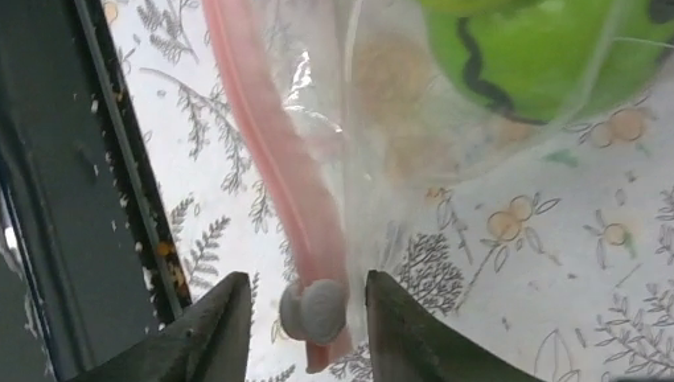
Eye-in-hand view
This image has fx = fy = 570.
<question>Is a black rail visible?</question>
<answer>Yes.</answer>
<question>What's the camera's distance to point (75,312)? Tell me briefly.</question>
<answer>It's about 26.6 cm away.</answer>
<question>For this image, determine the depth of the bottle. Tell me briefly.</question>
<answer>I can't spot any bottle.</answer>
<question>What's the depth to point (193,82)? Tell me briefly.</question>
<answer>The camera is 26.5 cm from point (193,82).</answer>
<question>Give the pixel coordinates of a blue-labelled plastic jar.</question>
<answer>This image doesn't seem to have a blue-labelled plastic jar in it.</answer>
